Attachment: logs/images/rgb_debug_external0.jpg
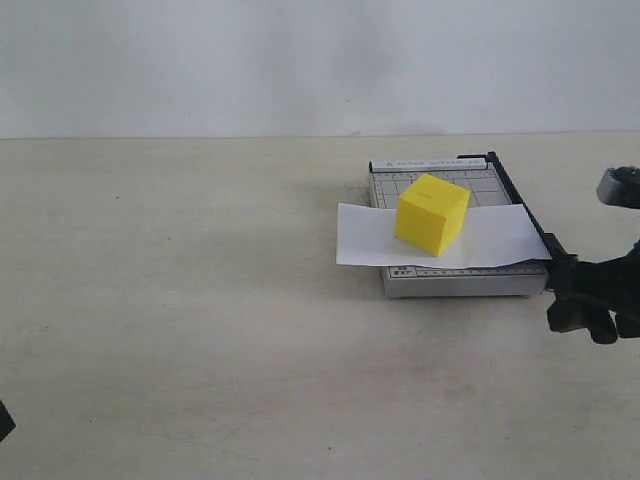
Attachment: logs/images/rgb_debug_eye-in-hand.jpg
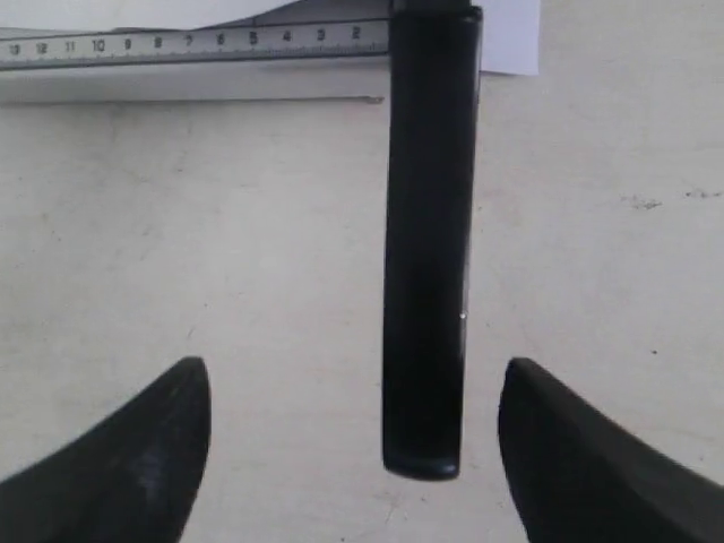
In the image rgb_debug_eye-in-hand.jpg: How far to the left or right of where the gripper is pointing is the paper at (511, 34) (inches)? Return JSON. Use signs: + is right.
{"right_in": 2.0}
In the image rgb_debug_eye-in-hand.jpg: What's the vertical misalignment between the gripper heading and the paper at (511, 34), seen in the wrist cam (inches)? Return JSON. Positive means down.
{"down_in": -3.0}
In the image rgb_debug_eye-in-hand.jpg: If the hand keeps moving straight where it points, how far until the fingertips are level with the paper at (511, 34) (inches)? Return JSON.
{"estimate_in": 3.7}
